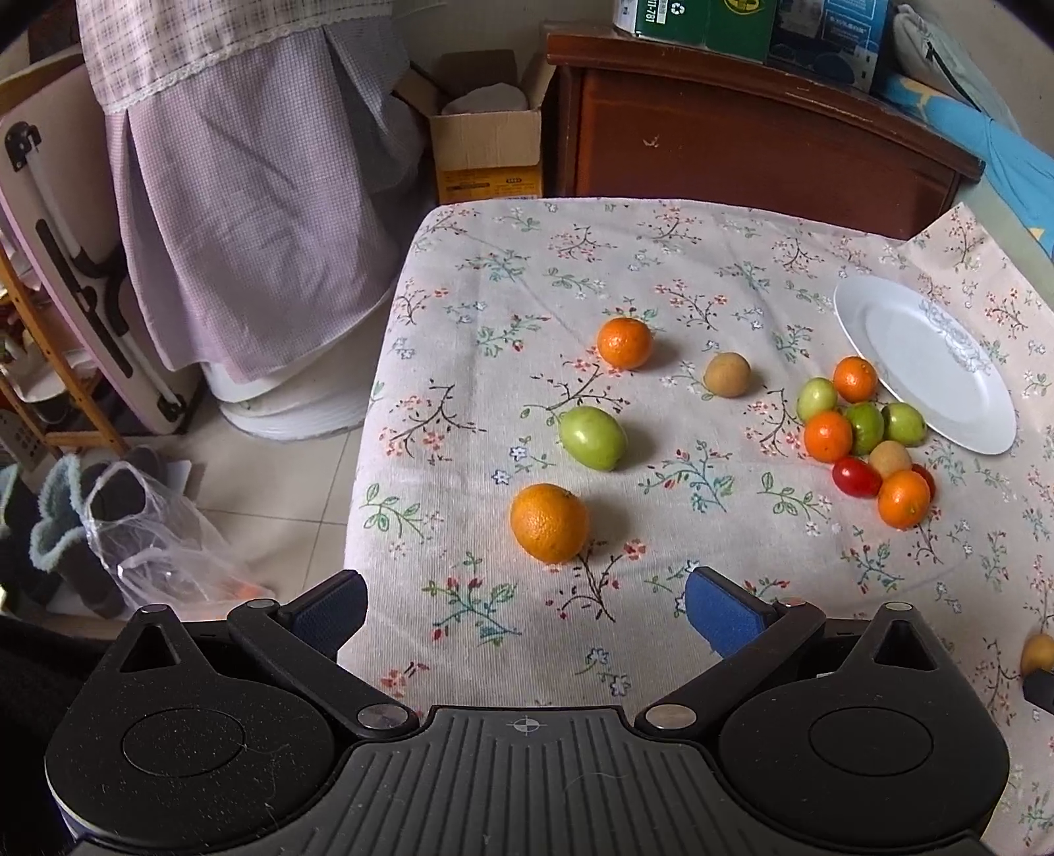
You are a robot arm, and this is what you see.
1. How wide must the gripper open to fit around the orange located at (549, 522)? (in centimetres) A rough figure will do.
4cm
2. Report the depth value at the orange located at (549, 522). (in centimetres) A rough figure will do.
19cm
